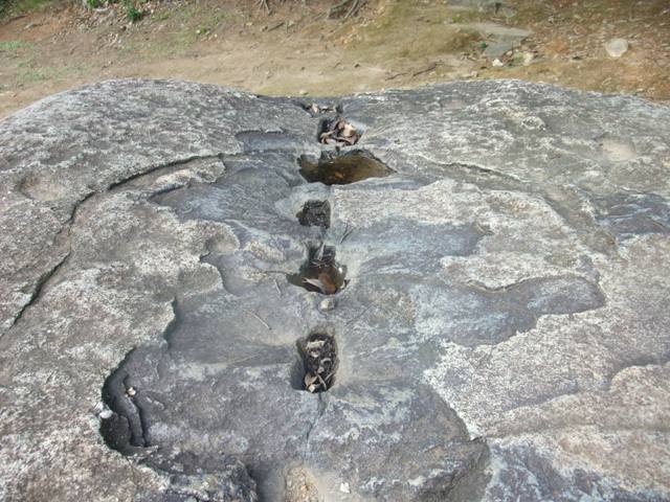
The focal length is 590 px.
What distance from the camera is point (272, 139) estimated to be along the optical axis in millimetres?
2855

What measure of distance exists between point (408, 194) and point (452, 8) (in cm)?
607

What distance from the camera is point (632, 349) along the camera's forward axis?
1.63 m

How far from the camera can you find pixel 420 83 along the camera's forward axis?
640 centimetres

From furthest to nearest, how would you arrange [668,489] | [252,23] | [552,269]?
[252,23]
[552,269]
[668,489]

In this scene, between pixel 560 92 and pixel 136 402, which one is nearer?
pixel 136 402

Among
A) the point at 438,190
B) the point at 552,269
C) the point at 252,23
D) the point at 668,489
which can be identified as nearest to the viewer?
the point at 668,489

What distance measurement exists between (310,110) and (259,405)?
2.06m

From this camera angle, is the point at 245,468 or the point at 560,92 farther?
the point at 560,92

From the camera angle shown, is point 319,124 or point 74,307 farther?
point 319,124

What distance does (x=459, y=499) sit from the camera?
1.38 metres

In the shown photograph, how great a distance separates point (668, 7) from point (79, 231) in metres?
6.76

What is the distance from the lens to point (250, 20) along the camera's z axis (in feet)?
28.1

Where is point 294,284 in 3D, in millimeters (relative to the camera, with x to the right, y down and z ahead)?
(-137, 116, 2020)

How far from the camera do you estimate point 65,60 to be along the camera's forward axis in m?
8.16

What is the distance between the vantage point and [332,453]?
1.46m

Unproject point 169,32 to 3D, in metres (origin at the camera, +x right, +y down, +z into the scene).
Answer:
(-2.38, -3.13, 8.49)

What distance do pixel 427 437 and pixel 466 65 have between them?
587 cm

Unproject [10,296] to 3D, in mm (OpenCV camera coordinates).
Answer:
(-1020, 143, 1864)

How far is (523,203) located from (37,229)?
1.79 m

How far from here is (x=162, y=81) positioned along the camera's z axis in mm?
3230

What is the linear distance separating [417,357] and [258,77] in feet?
19.8

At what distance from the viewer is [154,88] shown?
122 inches
